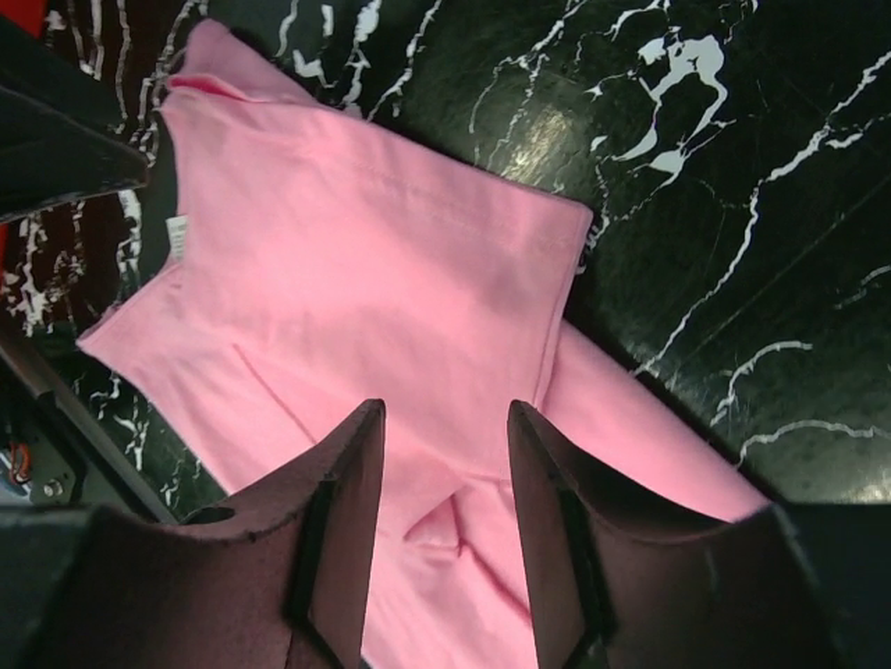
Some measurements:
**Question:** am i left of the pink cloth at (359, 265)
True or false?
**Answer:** False

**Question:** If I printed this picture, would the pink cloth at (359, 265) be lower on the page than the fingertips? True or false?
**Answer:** False

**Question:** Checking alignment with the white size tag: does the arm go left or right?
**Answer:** Left

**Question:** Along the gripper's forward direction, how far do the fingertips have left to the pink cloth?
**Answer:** 3.2 inches

